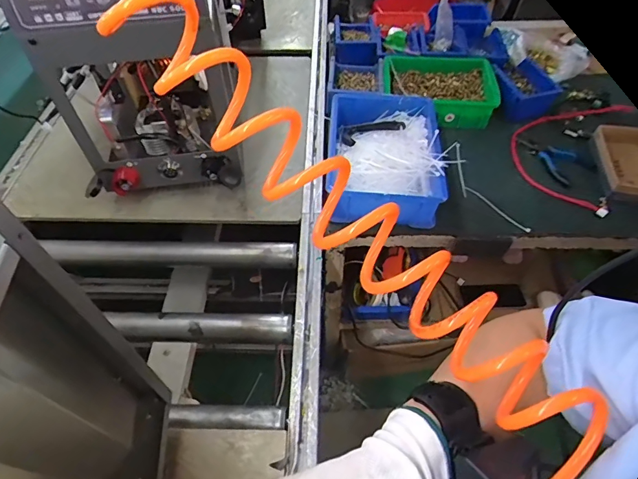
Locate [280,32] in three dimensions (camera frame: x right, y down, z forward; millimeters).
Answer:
(-113, -605, 1214)

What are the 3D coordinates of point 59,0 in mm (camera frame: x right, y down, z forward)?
(-336, -309, 537)

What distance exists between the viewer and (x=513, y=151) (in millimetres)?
847

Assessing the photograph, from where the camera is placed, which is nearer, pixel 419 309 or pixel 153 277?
pixel 419 309

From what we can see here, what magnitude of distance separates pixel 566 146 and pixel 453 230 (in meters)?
0.338

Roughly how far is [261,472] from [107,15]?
53.0cm

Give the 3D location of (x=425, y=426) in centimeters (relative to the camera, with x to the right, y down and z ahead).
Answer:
(7.3, 12.8, 28.5)

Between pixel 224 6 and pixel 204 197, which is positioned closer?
pixel 204 197

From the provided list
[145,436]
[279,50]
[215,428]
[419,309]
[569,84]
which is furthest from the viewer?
[279,50]

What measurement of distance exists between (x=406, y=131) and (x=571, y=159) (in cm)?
33.3

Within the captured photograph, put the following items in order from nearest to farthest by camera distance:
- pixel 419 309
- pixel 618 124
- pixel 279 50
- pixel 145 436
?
pixel 419 309 → pixel 145 436 → pixel 618 124 → pixel 279 50

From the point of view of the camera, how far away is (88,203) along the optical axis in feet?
2.681

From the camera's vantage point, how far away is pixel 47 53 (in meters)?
0.577

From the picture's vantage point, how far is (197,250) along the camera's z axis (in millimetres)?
782

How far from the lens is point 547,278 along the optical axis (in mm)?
1056

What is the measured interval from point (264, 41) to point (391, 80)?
1.516ft

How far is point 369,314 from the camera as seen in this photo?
1.053 m

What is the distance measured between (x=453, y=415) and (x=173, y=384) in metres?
0.730

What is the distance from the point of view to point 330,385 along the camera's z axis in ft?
4.448

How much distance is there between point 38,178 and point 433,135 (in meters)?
0.802

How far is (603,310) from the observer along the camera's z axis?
311mm

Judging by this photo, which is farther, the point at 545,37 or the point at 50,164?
the point at 545,37

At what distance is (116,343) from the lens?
39.3cm
